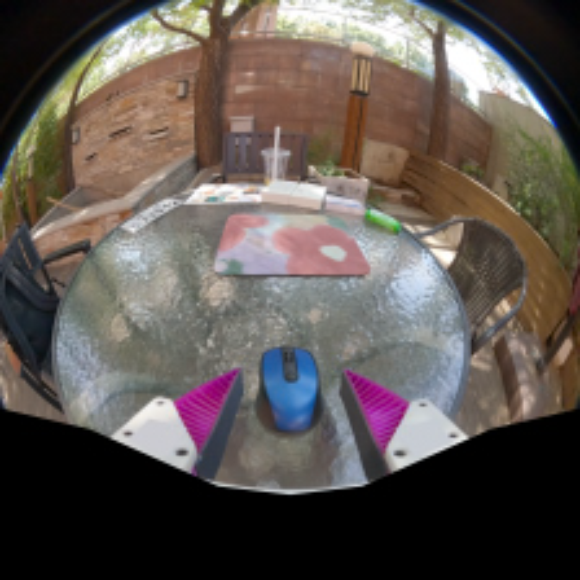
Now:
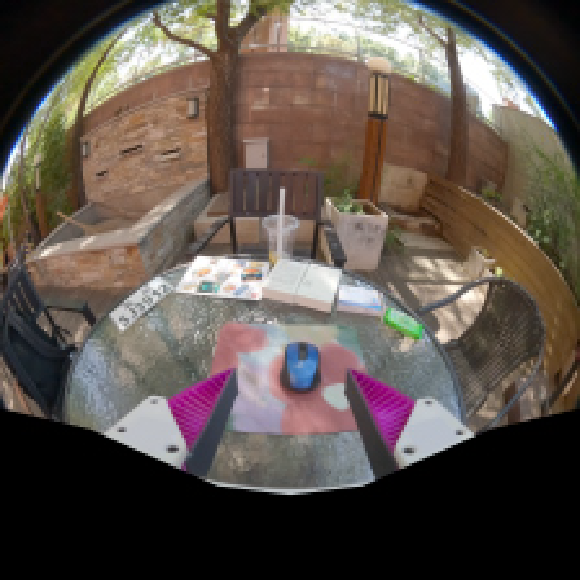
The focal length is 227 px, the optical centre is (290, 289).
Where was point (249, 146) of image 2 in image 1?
[235, 123]
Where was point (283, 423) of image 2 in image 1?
[289, 267]
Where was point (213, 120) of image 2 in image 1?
[201, 99]
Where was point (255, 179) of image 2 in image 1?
[245, 140]
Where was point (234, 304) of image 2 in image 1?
[238, 207]
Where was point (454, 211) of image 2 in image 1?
[434, 183]
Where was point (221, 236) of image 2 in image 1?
hidden
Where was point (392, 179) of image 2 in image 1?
[373, 154]
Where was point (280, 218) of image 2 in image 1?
[276, 149]
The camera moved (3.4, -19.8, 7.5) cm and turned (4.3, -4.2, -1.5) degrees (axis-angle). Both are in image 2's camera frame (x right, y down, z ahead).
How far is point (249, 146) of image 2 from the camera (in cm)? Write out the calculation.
Match in image 1: (235, 123)
Lens distortion: too large to triangulate
Estimated depth ≈ 253.4 cm
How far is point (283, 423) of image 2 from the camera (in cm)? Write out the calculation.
Match in image 1: (289, 267)
Lens distortion: too large to triangulate
Estimated depth ≈ 28.1 cm
